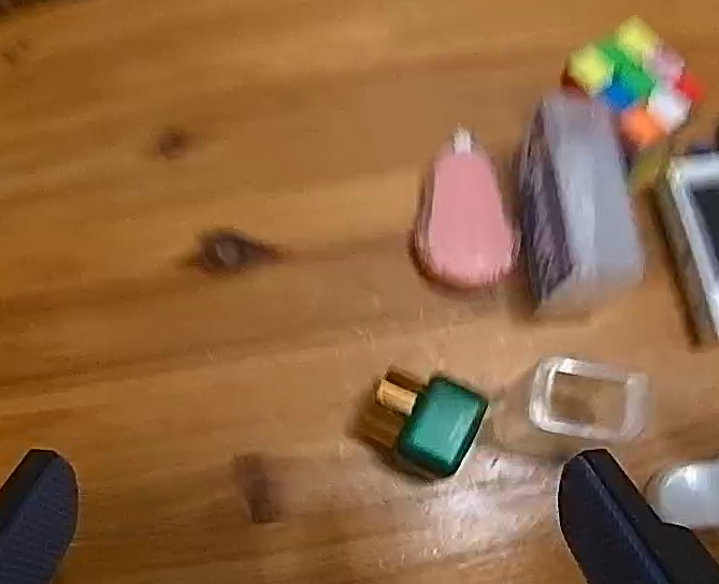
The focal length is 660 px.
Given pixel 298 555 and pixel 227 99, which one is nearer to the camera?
pixel 298 555

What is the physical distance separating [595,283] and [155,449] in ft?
0.64

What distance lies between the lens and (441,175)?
0.30 m

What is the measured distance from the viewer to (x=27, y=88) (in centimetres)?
33.4

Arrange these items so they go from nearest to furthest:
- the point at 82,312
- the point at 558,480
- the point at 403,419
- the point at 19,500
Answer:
the point at 19,500
the point at 403,419
the point at 558,480
the point at 82,312

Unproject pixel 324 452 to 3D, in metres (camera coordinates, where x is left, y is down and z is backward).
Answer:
(0.014, 0.068, -0.273)

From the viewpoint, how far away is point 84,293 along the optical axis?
0.967ft

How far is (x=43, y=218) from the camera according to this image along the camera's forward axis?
12.10 inches

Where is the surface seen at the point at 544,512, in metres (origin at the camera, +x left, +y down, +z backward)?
(-0.080, 0.094, -0.264)

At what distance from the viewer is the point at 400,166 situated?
12.44 inches

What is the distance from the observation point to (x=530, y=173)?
281 millimetres

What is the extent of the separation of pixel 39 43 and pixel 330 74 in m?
0.18

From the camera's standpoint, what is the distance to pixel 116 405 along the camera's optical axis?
0.912 ft

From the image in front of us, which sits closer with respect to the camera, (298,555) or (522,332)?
(298,555)

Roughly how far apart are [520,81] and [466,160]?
0.07 meters

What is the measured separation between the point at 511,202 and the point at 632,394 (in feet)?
0.39

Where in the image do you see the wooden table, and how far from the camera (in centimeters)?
(118, 247), 30.2 centimeters

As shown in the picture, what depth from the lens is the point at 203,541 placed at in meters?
0.26
